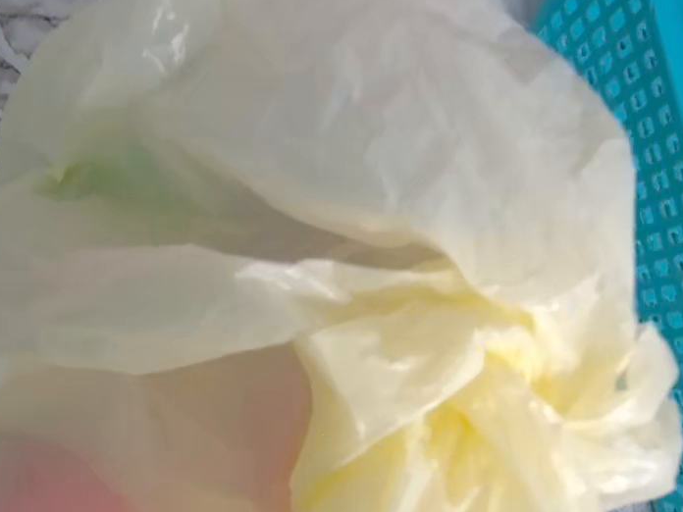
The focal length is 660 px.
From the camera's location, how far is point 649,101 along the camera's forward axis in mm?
253

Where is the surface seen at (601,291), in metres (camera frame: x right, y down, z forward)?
(0.054, 0.008, 0.142)

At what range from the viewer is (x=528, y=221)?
5.37 inches

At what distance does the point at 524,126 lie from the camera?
0.143m

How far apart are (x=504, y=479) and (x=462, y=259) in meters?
0.042

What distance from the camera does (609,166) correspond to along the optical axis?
147 mm

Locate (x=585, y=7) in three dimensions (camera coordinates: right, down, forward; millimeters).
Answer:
(97, -91, 281)

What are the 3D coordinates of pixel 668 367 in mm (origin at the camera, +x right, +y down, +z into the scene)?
(75, 25, 156)

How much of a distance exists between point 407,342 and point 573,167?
0.052 m

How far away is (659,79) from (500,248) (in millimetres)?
146

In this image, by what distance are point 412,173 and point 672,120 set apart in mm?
149

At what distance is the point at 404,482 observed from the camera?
12.4cm

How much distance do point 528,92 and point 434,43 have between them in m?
0.022

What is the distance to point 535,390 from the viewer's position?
0.448 feet

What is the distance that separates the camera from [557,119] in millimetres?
146

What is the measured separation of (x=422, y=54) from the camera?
14.5 cm

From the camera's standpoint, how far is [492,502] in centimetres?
13.0
